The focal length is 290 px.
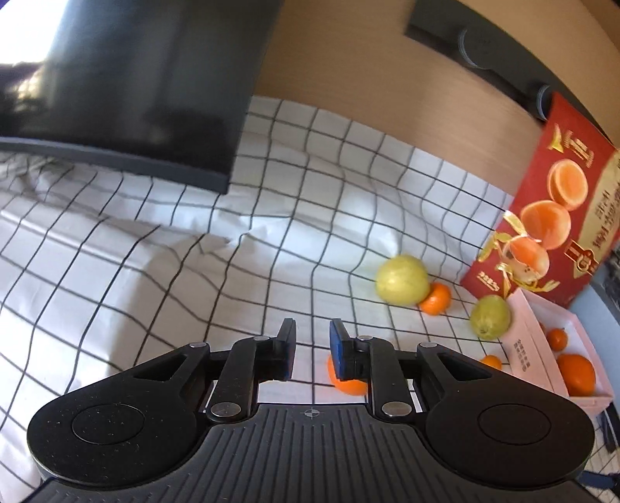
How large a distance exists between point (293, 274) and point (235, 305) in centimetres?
8.2

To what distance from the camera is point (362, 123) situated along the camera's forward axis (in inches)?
13.49

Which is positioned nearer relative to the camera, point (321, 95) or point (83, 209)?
point (83, 209)

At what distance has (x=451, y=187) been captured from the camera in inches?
15.04

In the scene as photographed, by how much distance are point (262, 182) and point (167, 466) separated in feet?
1.05

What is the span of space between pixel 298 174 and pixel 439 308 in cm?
23.2

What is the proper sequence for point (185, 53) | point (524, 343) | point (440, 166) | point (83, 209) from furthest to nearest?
point (440, 166) > point (524, 343) > point (83, 209) > point (185, 53)

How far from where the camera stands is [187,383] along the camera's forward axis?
70mm

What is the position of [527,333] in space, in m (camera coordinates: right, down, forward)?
(0.286, 0.102, 0.293)

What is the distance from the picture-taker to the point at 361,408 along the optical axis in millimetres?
61

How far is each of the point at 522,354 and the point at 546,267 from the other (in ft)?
0.47

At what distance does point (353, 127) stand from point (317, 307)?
22.9 cm

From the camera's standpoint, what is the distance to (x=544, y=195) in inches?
11.80

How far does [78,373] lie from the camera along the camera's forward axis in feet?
0.44

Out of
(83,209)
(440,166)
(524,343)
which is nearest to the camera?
(83,209)

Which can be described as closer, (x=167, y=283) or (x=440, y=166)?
(x=167, y=283)

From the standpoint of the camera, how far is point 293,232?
32.2cm

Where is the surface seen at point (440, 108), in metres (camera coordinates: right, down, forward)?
(0.175, -0.197, 0.325)

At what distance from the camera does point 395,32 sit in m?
0.27

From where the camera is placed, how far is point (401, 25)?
0.852ft

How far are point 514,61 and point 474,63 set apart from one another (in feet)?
0.24

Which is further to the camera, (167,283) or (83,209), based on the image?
(83,209)

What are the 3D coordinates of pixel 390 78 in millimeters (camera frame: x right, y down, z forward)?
(101, -223, 306)
